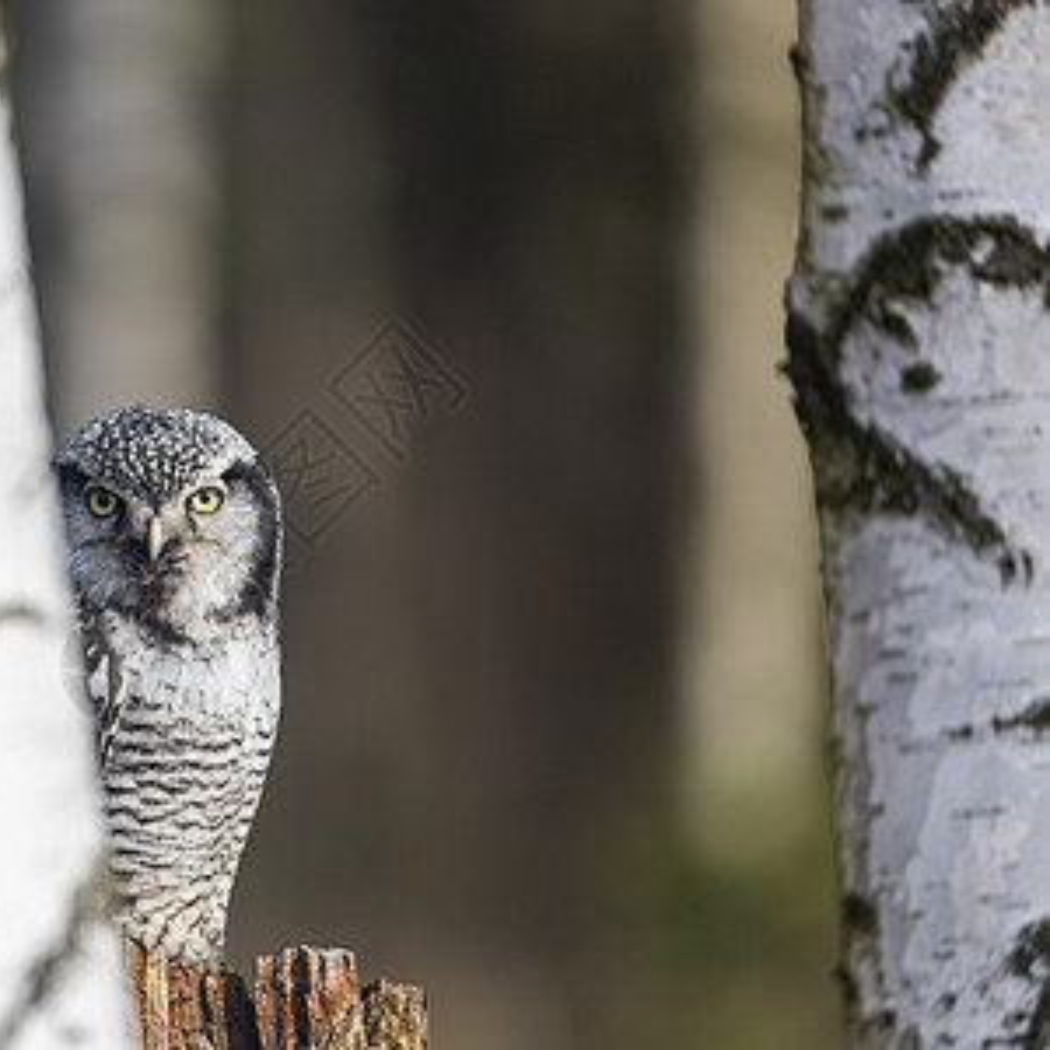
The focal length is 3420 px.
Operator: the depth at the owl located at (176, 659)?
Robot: 2059 mm.
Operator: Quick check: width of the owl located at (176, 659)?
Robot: Close to 114 mm.
